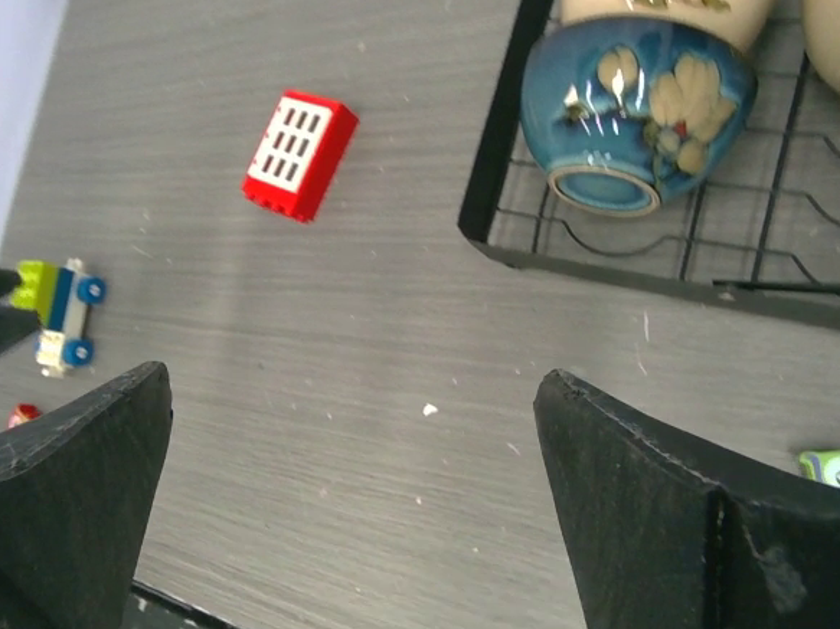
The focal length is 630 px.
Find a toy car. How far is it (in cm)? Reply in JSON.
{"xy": [59, 292], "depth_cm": 60.8}
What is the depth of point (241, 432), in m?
0.518
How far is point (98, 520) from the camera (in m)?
0.109
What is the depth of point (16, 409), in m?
0.641
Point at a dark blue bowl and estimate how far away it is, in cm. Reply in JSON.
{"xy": [640, 87], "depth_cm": 29.3}
